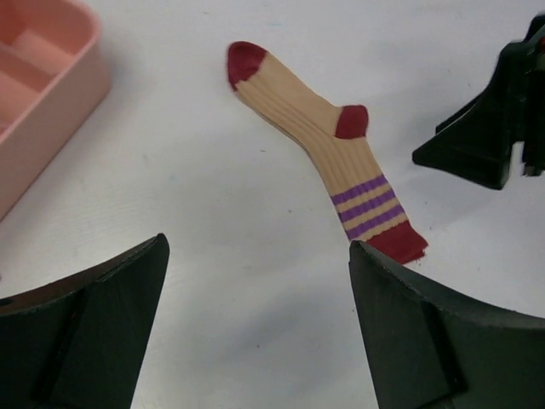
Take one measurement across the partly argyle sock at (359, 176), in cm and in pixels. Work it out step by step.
True size: about 30.8 cm
Opposite edges: (258, 46), (421, 256)
Apparent size = sqrt((421 - 258)^2 + (256 - 46)^2) = 266 px
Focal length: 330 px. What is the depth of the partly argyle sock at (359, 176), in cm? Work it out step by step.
Depth = focal length * true size / apparent size = 330 * 30.8 / 266 = 38.2 cm
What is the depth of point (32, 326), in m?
0.066
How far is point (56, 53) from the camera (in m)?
0.349
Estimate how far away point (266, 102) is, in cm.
38.6
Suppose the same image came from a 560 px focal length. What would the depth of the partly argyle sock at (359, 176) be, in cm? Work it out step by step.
Depth = focal length * true size / apparent size = 560 * 30.8 / 266 = 64.8 cm
